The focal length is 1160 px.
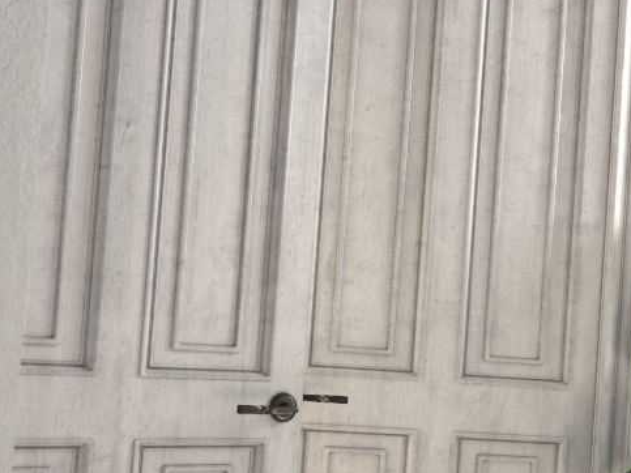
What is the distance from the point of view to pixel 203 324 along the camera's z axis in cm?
301

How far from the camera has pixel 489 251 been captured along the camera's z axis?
145 inches

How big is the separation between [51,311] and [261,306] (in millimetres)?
574

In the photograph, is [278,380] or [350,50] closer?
[278,380]

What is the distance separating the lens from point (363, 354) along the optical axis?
11.8 feet

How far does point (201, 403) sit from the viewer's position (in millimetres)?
2978

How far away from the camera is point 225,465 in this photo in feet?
9.92

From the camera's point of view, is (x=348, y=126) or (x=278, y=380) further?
(x=348, y=126)

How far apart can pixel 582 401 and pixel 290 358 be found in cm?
109

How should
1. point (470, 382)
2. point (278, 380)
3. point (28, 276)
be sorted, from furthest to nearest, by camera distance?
point (470, 382) > point (278, 380) > point (28, 276)

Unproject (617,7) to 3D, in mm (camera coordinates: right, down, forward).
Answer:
(975, -740, 3748)

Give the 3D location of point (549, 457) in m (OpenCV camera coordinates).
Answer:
(0.75, 0.71, 3.66)

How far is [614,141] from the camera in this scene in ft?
12.2

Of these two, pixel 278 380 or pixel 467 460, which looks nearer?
pixel 278 380

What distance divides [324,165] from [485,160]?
517 mm

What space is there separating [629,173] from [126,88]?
172cm

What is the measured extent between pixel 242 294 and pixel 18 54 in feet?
2.73

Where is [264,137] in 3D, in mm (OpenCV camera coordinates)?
(-136, -263, 3109)

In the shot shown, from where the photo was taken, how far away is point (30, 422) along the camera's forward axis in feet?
9.01

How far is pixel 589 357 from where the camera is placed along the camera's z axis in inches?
145

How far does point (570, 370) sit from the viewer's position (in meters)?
3.66

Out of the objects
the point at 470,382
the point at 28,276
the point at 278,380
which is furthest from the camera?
the point at 470,382

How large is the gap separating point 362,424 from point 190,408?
2.56 feet
